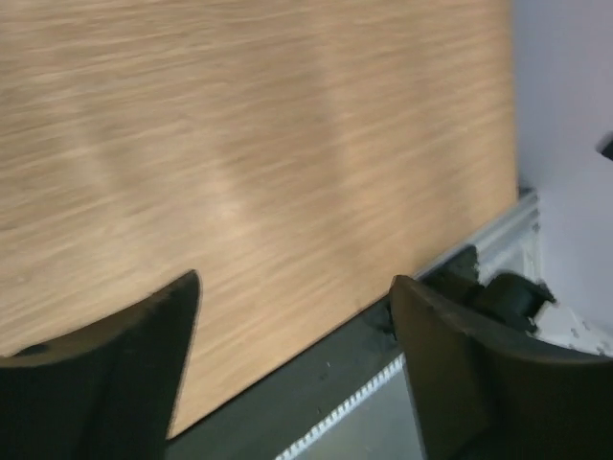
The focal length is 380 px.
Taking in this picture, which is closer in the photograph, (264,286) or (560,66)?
(264,286)

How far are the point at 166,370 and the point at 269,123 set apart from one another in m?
0.29

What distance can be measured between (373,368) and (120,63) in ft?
1.51

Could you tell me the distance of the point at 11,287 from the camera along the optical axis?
0.28 metres

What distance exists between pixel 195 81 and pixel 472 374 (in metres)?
0.31

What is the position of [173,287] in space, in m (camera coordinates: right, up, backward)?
(-0.048, -0.020, -0.134)

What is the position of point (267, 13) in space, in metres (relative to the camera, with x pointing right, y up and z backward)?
(-0.037, 0.203, -0.347)

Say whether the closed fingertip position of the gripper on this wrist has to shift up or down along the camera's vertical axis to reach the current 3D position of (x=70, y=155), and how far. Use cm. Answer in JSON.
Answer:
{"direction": "up", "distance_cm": 7.6}

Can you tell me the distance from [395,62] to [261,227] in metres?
0.26

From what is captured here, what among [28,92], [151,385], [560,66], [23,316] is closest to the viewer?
[151,385]

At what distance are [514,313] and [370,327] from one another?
175mm

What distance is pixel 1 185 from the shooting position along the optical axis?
0.856 feet

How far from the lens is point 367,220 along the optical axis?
0.47m

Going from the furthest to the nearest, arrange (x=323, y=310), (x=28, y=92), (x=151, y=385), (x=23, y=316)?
(x=323, y=310) > (x=23, y=316) > (x=28, y=92) > (x=151, y=385)

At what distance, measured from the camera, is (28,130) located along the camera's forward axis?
0.866 ft

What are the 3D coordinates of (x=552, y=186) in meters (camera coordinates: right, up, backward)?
(0.444, 0.083, -0.675)

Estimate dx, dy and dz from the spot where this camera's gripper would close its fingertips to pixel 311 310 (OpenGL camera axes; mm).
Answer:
(8, -74, -293)

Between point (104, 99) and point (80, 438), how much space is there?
277 millimetres

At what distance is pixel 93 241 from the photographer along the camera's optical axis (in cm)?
30.0

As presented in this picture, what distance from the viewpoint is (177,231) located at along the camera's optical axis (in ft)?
1.10

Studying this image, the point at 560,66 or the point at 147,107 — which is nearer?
the point at 147,107

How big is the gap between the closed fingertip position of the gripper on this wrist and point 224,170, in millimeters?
228

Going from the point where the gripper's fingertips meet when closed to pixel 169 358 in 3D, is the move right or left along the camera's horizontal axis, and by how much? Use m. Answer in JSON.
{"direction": "left", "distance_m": 0.043}

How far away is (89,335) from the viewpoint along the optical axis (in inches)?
3.41

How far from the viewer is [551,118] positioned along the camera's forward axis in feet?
2.03

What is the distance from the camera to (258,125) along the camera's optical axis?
36.2cm

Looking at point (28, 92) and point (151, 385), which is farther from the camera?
point (28, 92)
